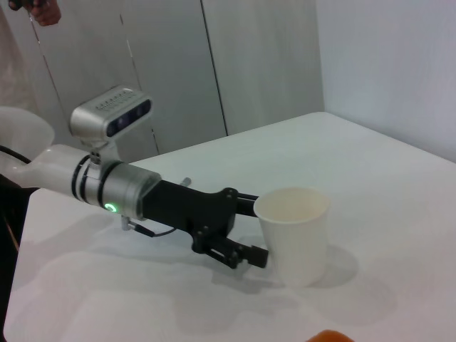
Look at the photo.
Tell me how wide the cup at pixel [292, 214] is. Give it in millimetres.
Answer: 60 mm
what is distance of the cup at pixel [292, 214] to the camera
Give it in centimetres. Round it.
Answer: 45 cm
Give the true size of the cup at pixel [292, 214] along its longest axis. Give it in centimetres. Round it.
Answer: 10 cm
